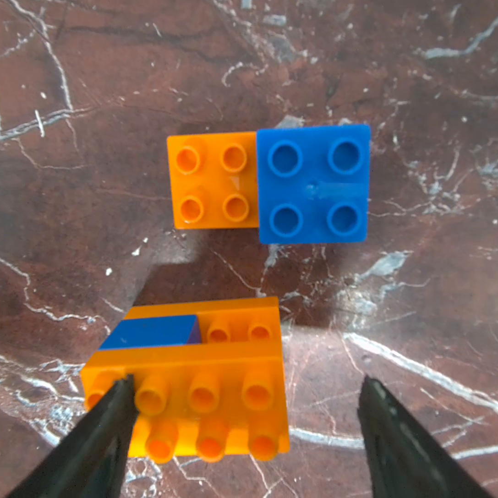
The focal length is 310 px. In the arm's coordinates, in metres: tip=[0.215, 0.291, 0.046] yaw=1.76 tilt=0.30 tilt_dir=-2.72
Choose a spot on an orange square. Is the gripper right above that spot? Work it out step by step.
Orange square: at (214, 193)
Where the gripper would land: (247, 394)
Error right in the picture: about -0.014 m
Error up in the picture: about 0.055 m
Picture right, in the arm's axes = (cos(yaw), sin(yaw)) = (cos(1.76), sin(1.76)) = (-0.188, 0.982)
Picture up, in the arm's axes = (-sin(yaw), cos(yaw)) = (-0.982, -0.188)
Move = error right * picture right + error up * picture up = -0.014 * (-0.188, 0.982) + 0.055 * (-0.982, -0.188) = (-0.051, -0.024) m
New position = tip + move = (0.215, 0.291) + (-0.051, -0.024) = (0.164, 0.267) m
Length of the move = sqrt((-0.051)^2 + (-0.024)^2) = 0.056 m
Lined up (within 0.02 m)? 0.056 >= 0.02, so no
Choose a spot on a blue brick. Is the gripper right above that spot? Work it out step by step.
Blue brick: at (162, 331)
Where the gripper would land: (247, 394)
Error right in the picture: about -0.032 m
Error up in the picture: about 0.009 m
Picture right, in the arm's axes = (cos(yaw), sin(yaw)) = (cos(1.76), sin(1.76)) = (-0.188, 0.982)
Picture up, in the arm's axes = (-sin(yaw), cos(yaw)) = (-0.982, -0.188)
Move = error right * picture right + error up * picture up = -0.032 * (-0.188, 0.982) + 0.009 * (-0.982, -0.188) = (-0.003, -0.033) m
New position = tip + move = (0.215, 0.291) + (-0.003, -0.033) = (0.212, 0.258) m
Length of the move = sqrt((-0.003)^2 + (-0.033)^2) = 0.033 m
Lined up (within 0.02 m)? 0.033 >= 0.02, so no
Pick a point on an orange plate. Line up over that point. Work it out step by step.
Orange plate: at (211, 397)
Where the gripper would land: (247, 394)
Error right in the picture: about -0.011 m
Error up in the picture: about -0.001 m
Picture right, in the arm's axes = (cos(yaw), sin(yaw)) = (cos(1.76), sin(1.76)) = (-0.188, 0.982)
Picture up, in the arm's axes = (-sin(yaw), cos(yaw)) = (-0.982, -0.188)
Move = error right * picture right + error up * picture up = -0.011 * (-0.188, 0.982) + (-0.001) * (-0.982, -0.188) = (0.003, -0.011) m
New position = tip + move = (0.215, 0.291) + (0.003, -0.011) = (0.218, 0.280) m
Length of the move = sqrt(0.003^2 + (-0.011)^2) = 0.011 m
Lined up already (within 0.02 m)? 0.011 < 0.02, so yes
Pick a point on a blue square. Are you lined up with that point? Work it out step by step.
Blue square: at (312, 168)
Where the gripper would land: (247, 394)
Error right in the picture: about 0.017 m
Error up in the picture: about 0.064 m
Picture right, in the arm's axes = (cos(yaw), sin(yaw)) = (cos(1.76), sin(1.76)) = (-0.188, 0.982)
Picture up, in the arm's axes = (-sin(yaw), cos(yaw)) = (-0.982, -0.188)
Move = error right * picture right + error up * picture up = 0.017 * (-0.188, 0.982) + 0.064 * (-0.982, -0.188) = (-0.066, 0.005) m
New position = tip + move = (0.215, 0.291) + (-0.066, 0.005) = (0.149, 0.296) m
Length of the move = sqrt((-0.066)^2 + 0.005^2) = 0.066 m
Lined up (within 0.02 m)? 0.066 >= 0.02, so no
